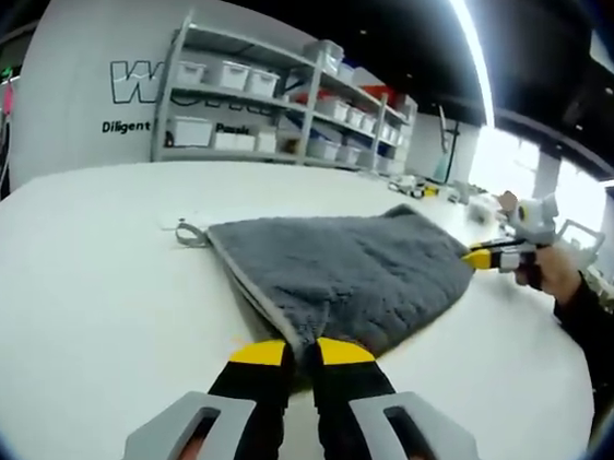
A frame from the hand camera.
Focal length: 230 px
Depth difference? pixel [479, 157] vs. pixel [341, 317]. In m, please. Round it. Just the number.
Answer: 4.4
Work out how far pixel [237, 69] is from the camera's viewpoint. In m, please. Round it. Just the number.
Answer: 1.6
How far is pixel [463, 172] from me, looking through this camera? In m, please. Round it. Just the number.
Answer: 4.9
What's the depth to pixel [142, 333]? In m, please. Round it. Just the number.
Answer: 0.1
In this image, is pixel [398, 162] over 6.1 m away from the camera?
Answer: No
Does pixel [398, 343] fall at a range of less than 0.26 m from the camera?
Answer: Yes
